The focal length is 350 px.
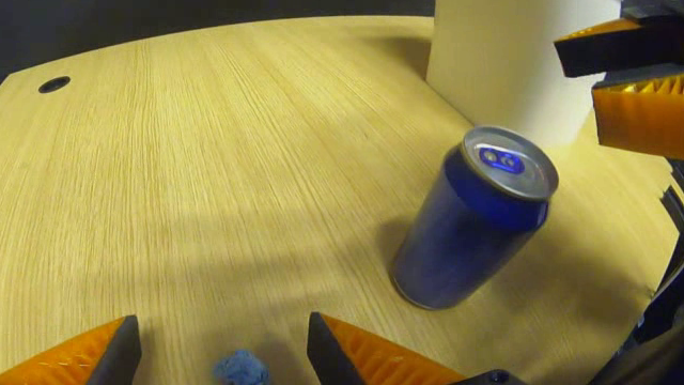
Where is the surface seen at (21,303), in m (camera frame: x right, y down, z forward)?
(-0.184, 0.084, 0.129)

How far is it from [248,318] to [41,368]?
111 millimetres

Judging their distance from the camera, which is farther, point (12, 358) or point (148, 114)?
point (148, 114)

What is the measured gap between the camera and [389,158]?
28.4 centimetres

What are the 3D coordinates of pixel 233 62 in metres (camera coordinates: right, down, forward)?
(-0.128, -0.189, 0.390)

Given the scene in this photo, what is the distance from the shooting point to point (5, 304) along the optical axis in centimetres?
12.4

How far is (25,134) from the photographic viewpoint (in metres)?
0.240

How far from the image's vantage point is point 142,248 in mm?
182

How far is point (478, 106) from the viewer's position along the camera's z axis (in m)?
0.335

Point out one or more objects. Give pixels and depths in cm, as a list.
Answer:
- wooden desk (198, 150): 25.8 cm

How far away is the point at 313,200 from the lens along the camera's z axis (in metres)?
0.237

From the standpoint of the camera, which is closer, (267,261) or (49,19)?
(267,261)

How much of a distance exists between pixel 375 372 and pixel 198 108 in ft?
0.988

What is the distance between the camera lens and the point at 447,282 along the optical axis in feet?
0.547

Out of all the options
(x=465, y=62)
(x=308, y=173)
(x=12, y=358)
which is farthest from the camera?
(x=465, y=62)

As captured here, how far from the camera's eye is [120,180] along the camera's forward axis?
22.0 cm

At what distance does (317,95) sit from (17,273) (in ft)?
1.073

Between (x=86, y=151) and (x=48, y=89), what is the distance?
21.4 centimetres
